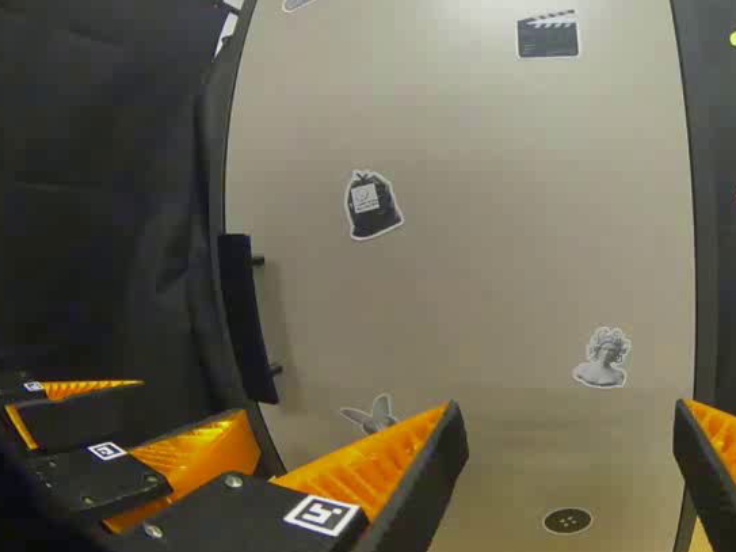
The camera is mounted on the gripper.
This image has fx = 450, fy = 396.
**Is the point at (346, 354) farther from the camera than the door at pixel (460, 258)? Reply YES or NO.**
YES

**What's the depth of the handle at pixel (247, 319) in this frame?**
The range from the camera to the handle at pixel (247, 319) is 31.9 cm.

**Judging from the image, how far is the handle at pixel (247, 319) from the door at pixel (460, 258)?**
The distance from the handle at pixel (247, 319) to the door at pixel (460, 258) is 16.8 cm.

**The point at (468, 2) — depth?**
The distance from the camera to the point at (468, 2) is 25.5 cm.

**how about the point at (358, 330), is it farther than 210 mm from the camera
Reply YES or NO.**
YES

